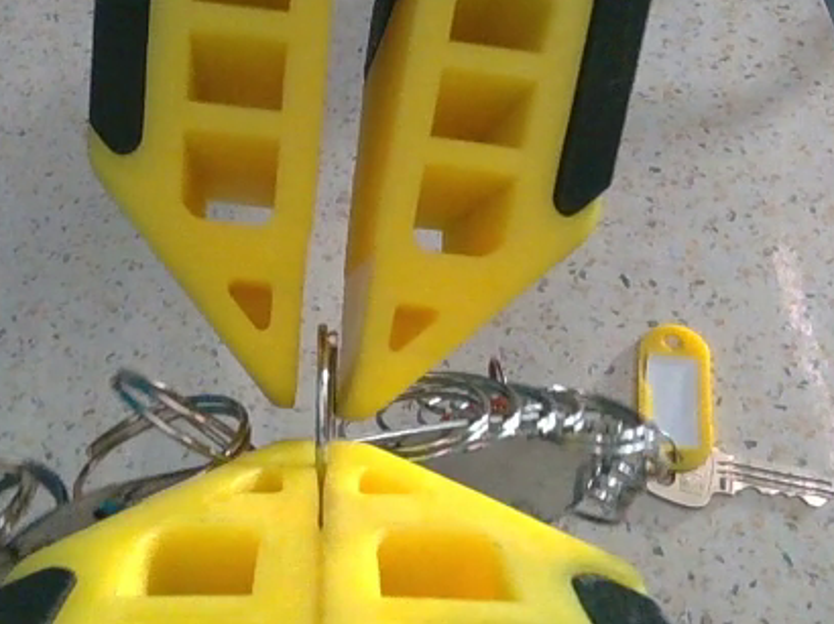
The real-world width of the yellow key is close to 0.9 inches.
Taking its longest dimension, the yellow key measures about 1.9 inches.
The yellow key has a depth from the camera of 10.2 inches.
